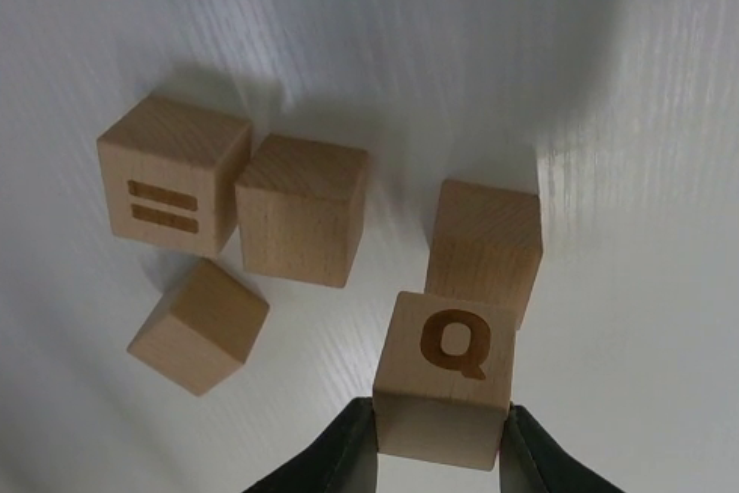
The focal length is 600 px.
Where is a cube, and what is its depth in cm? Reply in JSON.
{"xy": [300, 192], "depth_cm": 15.3}
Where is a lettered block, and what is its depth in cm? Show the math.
Position in the image: (444, 376)
Edge pixels: (430, 460), (456, 301)
Apparent size = √((456 - 430)² + (460 - 301)²) = 161 px
Actual size ≈ 3.9 cm
Depth = focal length · actual size / apparent size = 600 · 3.9 / 161 = 14.5 cm
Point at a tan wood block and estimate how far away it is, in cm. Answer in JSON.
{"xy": [172, 157], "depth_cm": 14.9}
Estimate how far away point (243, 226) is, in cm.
16.0
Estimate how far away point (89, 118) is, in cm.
17.3
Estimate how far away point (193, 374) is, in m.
0.204
